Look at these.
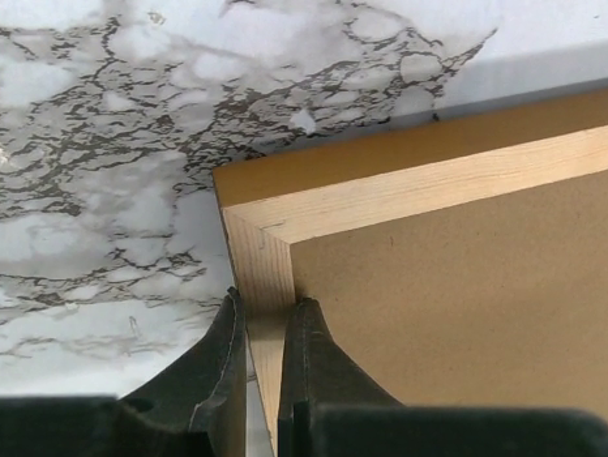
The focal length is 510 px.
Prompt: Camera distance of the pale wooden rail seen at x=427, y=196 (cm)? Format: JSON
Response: {"value_cm": 13.5}

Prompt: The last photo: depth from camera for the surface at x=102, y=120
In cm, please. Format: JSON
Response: {"value_cm": 12.9}

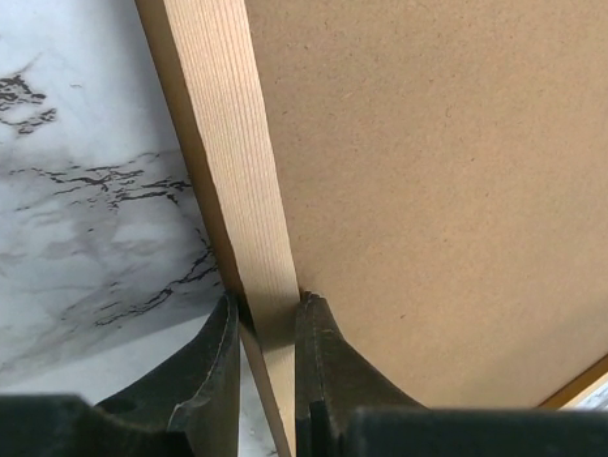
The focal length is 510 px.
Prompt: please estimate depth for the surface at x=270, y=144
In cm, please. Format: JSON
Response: {"value_cm": 11.7}

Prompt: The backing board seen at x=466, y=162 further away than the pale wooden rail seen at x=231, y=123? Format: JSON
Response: {"value": true}

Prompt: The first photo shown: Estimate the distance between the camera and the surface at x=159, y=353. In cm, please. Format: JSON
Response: {"value_cm": 17.8}

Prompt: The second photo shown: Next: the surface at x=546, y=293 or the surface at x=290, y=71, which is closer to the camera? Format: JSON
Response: {"value": "surface at x=290, y=71"}

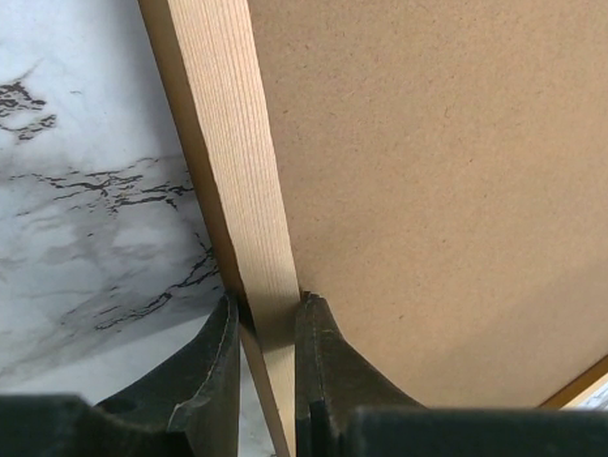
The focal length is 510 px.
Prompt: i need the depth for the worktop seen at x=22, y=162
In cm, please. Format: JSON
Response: {"value_cm": 10.5}

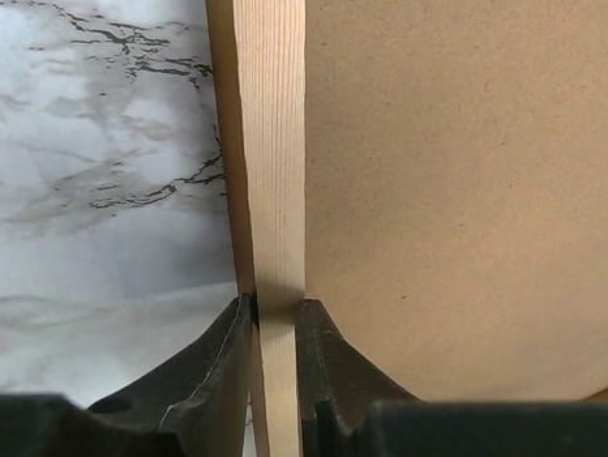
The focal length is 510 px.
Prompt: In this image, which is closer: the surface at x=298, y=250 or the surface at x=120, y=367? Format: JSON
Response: {"value": "surface at x=298, y=250"}

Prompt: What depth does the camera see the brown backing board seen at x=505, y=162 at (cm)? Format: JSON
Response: {"value_cm": 16.3}

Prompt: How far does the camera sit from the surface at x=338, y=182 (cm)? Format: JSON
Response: {"value_cm": 14.0}

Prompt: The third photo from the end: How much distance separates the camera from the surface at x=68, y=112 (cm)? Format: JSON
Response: {"value_cm": 10.5}

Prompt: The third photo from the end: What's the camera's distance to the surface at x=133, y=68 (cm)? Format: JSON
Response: {"value_cm": 10.8}

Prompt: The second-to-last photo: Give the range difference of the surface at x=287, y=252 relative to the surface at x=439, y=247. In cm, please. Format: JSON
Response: {"value_cm": -4.4}

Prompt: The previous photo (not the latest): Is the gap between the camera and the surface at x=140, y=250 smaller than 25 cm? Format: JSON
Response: {"value": true}

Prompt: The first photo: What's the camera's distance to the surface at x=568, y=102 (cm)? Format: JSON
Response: {"value_cm": 15.5}

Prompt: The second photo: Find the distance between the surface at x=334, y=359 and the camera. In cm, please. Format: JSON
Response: {"value_cm": 9.4}

